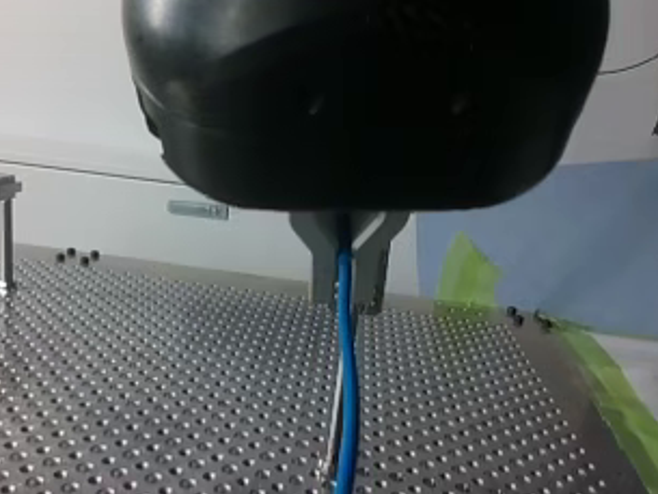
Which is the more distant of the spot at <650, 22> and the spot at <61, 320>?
spot at <650, 22>
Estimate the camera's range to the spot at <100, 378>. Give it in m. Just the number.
0.473
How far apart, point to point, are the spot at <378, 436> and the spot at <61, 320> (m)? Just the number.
0.306
